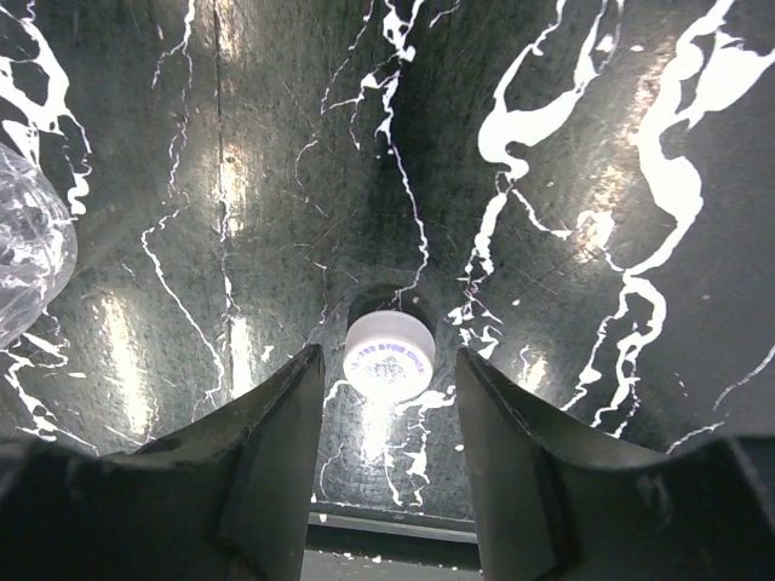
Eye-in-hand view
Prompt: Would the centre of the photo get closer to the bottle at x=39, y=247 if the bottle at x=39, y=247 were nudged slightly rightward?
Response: Yes

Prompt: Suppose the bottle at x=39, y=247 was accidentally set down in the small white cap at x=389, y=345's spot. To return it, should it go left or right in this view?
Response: Left

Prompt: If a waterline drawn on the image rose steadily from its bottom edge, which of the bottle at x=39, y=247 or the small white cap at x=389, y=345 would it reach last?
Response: The bottle

